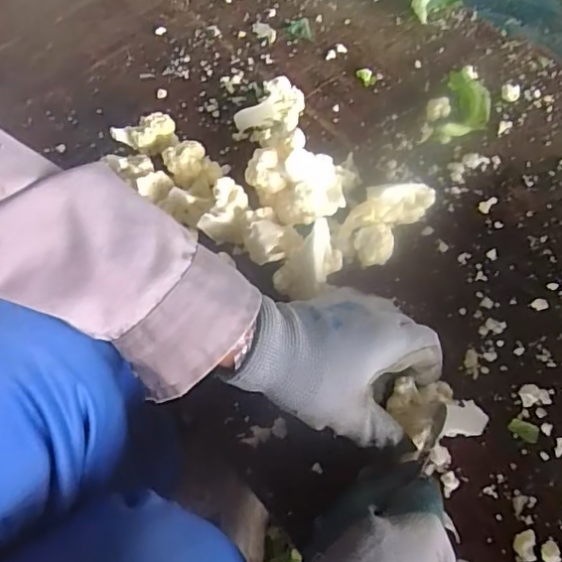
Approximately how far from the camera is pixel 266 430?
15.62 inches

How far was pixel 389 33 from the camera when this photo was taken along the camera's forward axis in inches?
22.84

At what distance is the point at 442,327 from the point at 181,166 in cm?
25.7

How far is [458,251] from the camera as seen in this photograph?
1.504ft

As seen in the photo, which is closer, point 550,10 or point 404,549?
point 404,549

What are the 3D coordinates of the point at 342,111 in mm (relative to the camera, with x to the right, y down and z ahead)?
(60, -165, 540)

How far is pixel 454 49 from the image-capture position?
1.863 ft

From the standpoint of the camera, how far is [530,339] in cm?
41.9

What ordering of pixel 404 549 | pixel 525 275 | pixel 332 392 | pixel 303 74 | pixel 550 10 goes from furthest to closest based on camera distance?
pixel 550 10, pixel 303 74, pixel 525 275, pixel 332 392, pixel 404 549

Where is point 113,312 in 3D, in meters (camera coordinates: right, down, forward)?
(-0.086, 0.016, 0.286)

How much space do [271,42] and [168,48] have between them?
0.363 ft

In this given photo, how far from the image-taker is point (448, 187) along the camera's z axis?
1.598 feet

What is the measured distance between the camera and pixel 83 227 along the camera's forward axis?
282 mm

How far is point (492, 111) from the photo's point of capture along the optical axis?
0.510 m

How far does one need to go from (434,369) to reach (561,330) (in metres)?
0.128

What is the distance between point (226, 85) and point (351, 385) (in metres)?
0.365

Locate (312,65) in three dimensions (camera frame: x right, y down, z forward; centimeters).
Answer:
(3.2, -22.2, 57.0)

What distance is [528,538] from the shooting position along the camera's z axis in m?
0.354

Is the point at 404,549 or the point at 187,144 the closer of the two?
the point at 404,549

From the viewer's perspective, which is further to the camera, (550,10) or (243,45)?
(550,10)

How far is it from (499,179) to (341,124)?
6.11 inches

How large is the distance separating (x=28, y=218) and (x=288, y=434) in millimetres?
227

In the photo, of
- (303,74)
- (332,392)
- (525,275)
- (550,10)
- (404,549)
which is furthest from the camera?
(550,10)
